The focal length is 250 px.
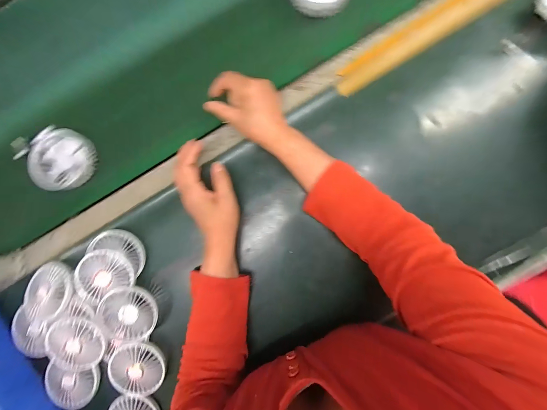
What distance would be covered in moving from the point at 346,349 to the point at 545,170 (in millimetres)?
405

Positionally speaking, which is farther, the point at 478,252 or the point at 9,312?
the point at 9,312

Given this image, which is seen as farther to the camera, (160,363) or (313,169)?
(160,363)

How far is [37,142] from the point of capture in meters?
0.418

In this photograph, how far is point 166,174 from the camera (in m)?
0.430

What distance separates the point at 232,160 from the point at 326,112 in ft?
0.555

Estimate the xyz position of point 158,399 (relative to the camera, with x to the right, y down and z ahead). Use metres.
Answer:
(-0.189, 0.318, 0.409)

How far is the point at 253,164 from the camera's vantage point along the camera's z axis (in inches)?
15.71

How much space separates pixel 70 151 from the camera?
422 millimetres

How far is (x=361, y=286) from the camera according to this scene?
15.53 inches

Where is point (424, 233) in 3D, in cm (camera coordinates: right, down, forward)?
(18.7, 3.6, 31.0)

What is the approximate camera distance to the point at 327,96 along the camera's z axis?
0.396m

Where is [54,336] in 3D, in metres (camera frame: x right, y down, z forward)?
(-0.348, 0.210, 0.397)

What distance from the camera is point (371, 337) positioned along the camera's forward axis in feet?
0.940

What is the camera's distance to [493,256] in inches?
14.78

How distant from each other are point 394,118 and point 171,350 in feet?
1.733

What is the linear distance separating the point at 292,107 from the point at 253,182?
133 mm

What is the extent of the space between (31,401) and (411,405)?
560 millimetres

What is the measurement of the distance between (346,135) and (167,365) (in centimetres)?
48.1

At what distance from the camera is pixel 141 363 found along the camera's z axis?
400 mm

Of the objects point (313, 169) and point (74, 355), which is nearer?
point (313, 169)
